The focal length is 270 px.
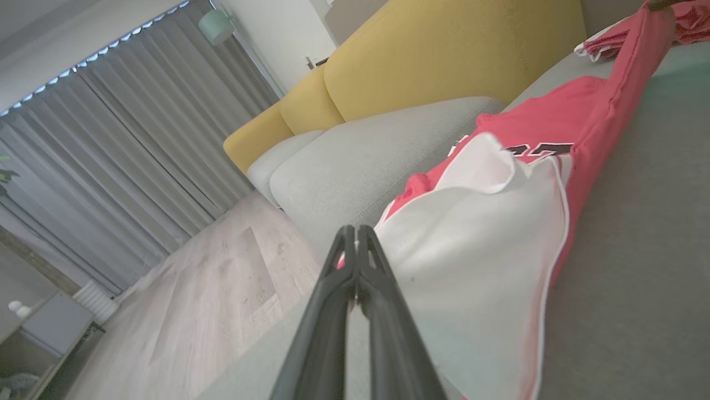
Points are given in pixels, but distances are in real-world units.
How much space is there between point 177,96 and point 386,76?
9.187 feet

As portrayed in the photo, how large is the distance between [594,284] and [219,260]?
2075mm

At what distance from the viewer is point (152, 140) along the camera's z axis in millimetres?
2817

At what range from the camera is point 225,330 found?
1130 millimetres

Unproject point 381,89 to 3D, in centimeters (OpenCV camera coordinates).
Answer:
(10.8, -50.6, 111.5)

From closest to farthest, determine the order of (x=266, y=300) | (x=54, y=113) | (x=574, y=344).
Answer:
(x=574, y=344) < (x=266, y=300) < (x=54, y=113)

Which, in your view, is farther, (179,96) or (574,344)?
(179,96)

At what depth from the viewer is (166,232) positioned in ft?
9.89

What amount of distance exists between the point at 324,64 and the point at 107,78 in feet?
8.40

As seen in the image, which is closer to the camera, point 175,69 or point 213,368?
point 213,368

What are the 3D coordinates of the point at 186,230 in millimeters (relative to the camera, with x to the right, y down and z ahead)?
(-1946, 219, 3101)

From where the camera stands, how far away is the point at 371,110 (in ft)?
4.19

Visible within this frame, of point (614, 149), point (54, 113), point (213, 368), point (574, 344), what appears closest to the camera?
point (574, 344)

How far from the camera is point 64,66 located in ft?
7.73

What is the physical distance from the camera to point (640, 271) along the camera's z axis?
0.527 ft

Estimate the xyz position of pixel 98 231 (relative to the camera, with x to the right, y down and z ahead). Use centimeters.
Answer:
(-269.8, 21.2, 274.8)

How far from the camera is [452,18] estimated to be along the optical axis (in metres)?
0.69

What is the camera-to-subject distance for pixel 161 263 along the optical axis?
9.602 ft

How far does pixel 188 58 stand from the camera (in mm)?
2822

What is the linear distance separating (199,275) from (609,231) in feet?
7.09

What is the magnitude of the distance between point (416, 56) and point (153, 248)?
3.38 meters

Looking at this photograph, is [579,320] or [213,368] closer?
[579,320]

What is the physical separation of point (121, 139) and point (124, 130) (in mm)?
96
